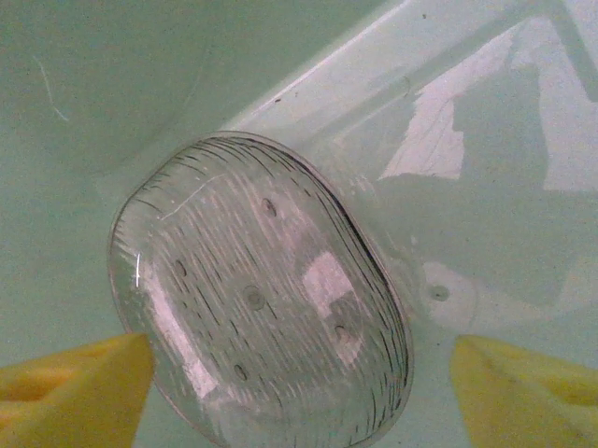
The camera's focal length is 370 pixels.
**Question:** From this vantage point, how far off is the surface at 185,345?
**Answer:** The depth is 8 in.

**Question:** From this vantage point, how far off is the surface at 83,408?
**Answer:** The depth is 3 in.

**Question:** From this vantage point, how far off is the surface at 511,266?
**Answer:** The depth is 5 in.

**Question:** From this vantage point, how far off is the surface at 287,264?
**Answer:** The depth is 6 in.

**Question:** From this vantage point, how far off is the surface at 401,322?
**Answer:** The depth is 6 in.

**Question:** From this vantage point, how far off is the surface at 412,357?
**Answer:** The depth is 6 in.

